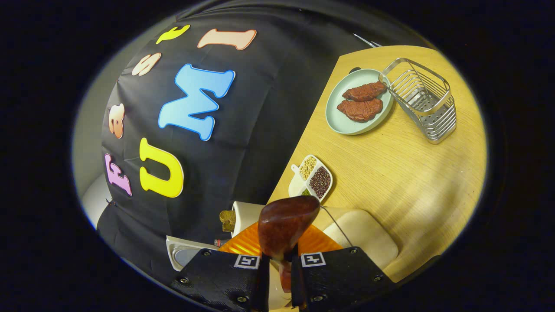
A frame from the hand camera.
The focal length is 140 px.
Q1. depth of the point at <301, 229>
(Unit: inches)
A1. 2.6 inches from the camera.

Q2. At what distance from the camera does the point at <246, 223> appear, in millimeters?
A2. Roughly 338 millimeters from the viewpoint.

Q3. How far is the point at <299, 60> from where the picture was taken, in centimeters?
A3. Roughly 45.3 centimeters.

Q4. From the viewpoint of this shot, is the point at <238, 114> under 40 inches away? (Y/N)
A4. Y

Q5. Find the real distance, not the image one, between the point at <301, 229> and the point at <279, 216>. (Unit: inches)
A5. approx 0.6 inches

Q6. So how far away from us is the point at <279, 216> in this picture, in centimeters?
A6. 6.3 centimeters.

